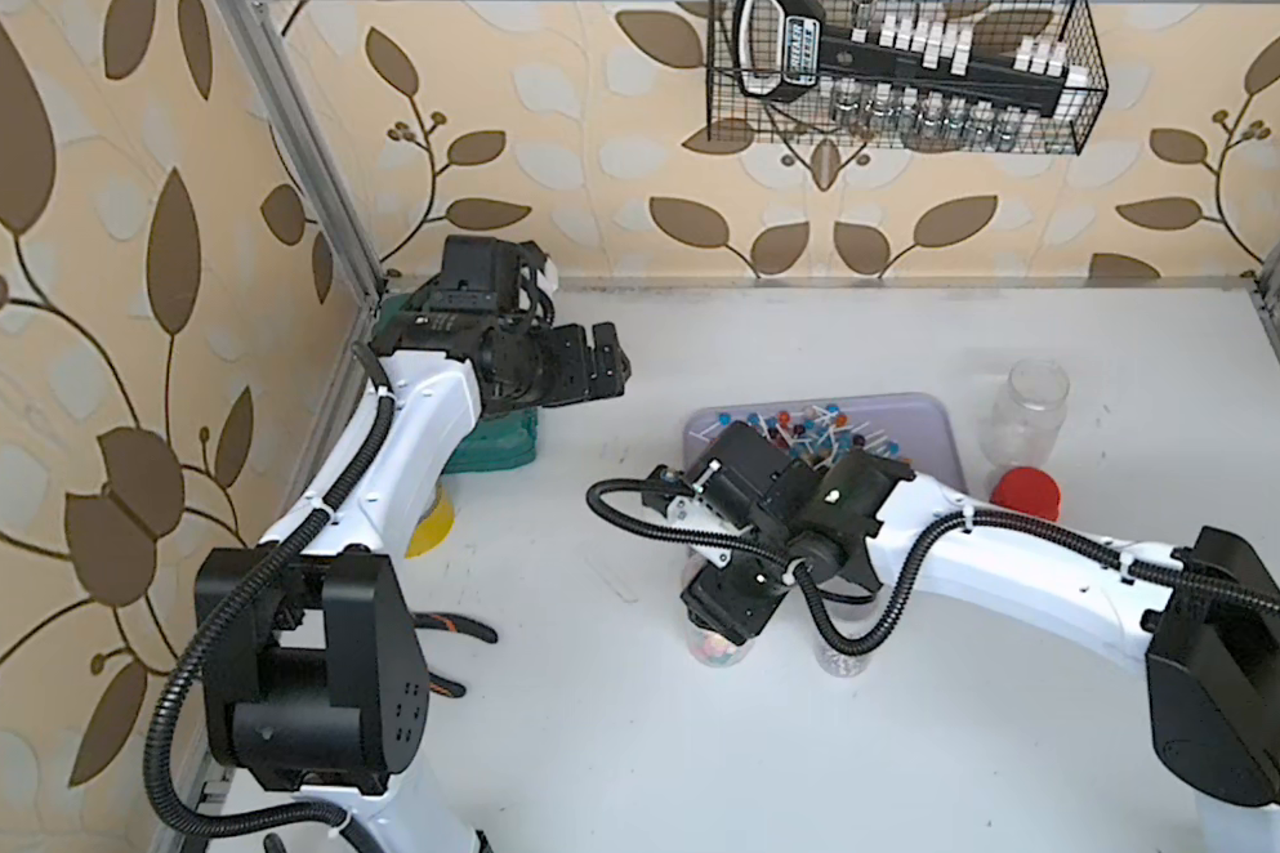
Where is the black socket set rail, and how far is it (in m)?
(781, 47), 0.876 m
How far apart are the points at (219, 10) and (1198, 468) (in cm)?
112.9
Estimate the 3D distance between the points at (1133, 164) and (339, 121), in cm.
92.3
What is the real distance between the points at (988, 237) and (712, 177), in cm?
36.1
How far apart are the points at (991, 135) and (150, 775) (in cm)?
79.7
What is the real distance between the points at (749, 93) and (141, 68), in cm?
54.2
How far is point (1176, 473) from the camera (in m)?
1.046
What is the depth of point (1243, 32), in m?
0.990
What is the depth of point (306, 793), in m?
0.519
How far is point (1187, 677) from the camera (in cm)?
46.3
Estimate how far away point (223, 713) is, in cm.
47.5
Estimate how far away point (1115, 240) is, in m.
1.203
